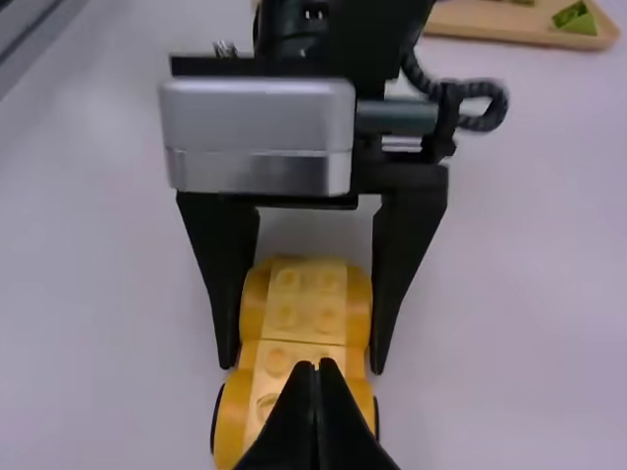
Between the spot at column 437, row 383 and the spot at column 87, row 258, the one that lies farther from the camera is the spot at column 87, row 258.
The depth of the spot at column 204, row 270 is 15.1 cm.
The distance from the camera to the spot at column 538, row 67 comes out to 36.2 cm.
